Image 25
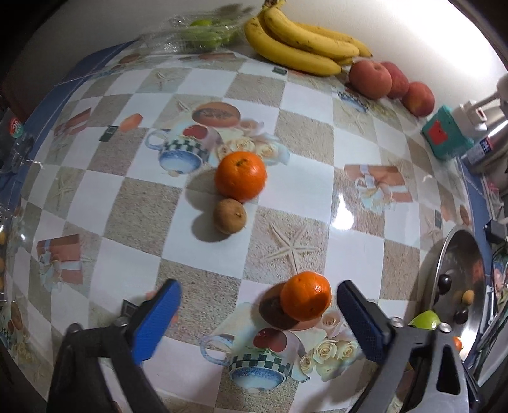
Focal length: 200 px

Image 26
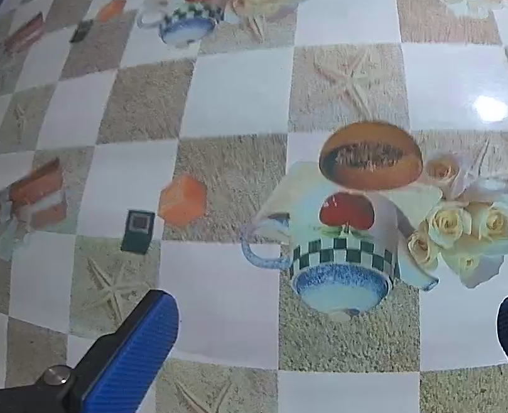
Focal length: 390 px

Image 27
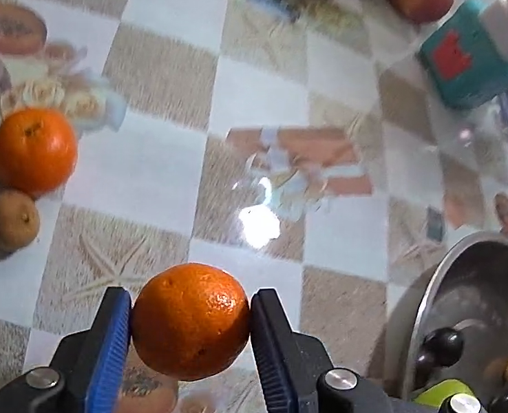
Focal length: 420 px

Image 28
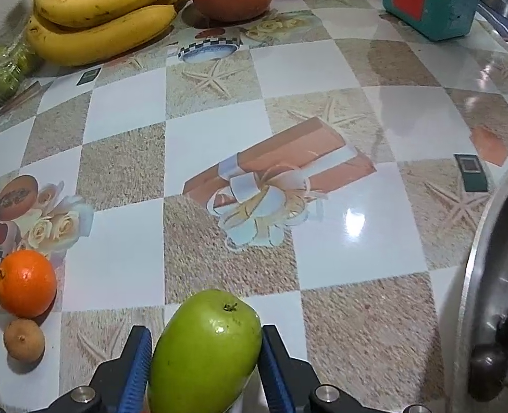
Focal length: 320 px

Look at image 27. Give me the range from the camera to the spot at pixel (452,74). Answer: Close to 356 mm.
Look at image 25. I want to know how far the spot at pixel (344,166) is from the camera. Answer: Estimated at 188 mm.
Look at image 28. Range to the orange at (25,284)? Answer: Roughly 133 mm from the viewpoint.
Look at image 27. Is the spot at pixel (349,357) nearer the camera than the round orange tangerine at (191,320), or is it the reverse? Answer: The round orange tangerine at (191,320), I think.
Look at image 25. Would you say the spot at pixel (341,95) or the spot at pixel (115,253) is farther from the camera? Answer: That's the spot at pixel (341,95).
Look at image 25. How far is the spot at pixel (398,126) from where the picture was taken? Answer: 234 mm, roughly.
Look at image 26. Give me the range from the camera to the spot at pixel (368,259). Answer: About 178 mm.
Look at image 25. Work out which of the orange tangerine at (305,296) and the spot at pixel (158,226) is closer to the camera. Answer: That's the orange tangerine at (305,296).
